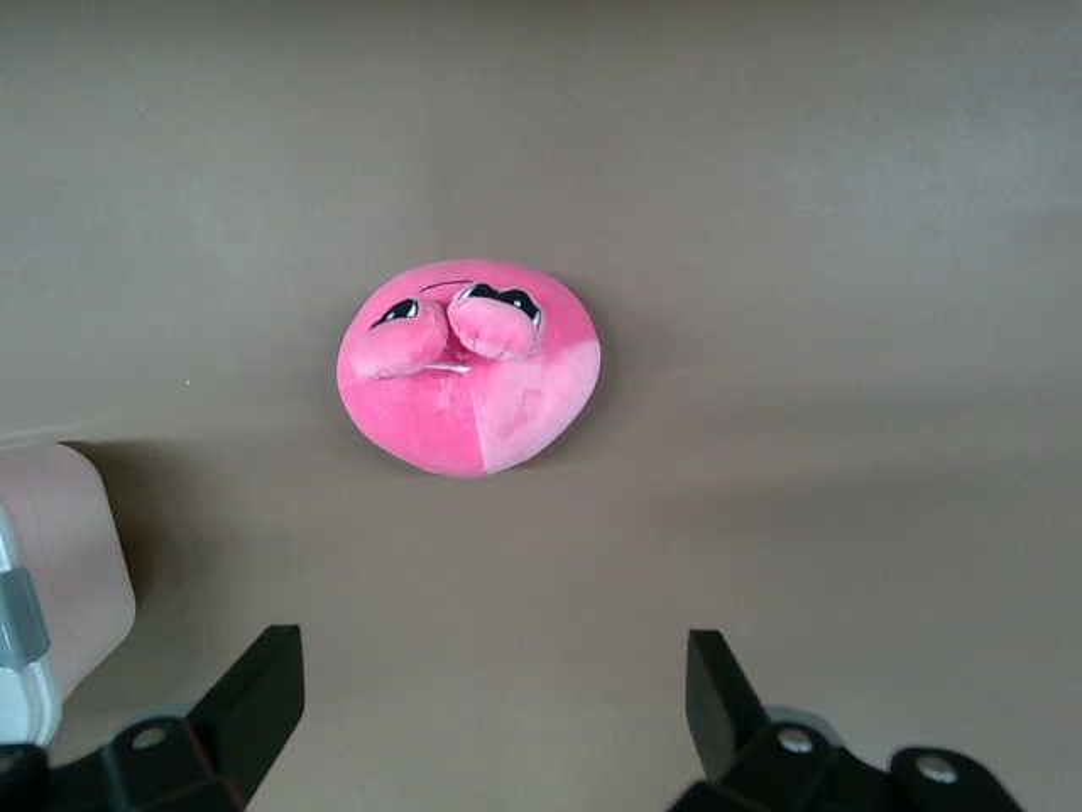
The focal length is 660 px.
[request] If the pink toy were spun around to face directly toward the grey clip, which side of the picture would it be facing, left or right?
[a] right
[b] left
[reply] b
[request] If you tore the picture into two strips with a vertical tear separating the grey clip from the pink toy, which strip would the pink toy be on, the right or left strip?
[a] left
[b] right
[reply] b
